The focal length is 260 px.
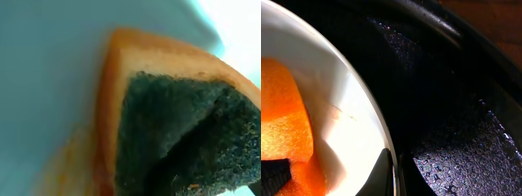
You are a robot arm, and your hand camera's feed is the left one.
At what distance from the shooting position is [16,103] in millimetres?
70

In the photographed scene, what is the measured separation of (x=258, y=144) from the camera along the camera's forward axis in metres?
0.088

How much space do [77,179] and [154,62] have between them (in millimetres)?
47

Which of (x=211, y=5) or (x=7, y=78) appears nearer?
(x=7, y=78)

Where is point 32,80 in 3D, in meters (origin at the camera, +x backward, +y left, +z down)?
(-0.070, 0.026, -0.004)

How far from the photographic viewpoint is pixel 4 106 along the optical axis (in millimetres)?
68

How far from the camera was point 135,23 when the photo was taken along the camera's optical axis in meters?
0.083

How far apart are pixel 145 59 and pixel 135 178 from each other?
37mm

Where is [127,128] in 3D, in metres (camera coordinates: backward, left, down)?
(-0.077, 0.001, 0.009)

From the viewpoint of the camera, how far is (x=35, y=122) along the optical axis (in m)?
0.074

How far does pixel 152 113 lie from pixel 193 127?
1.5 cm

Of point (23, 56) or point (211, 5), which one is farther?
point (211, 5)

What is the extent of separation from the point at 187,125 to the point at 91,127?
31 mm

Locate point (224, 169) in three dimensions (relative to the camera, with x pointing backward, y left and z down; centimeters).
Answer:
(-8.8, -3.4, 2.5)

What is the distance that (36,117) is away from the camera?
0.074 m

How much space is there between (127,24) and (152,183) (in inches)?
2.01

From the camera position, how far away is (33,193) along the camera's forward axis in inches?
3.14

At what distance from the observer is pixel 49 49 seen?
70 mm

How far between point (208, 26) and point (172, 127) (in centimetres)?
4.6

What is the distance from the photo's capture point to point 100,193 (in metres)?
0.092
